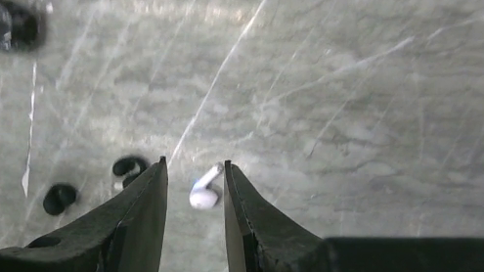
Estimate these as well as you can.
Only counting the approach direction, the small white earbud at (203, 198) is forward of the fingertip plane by 0.044 meters.
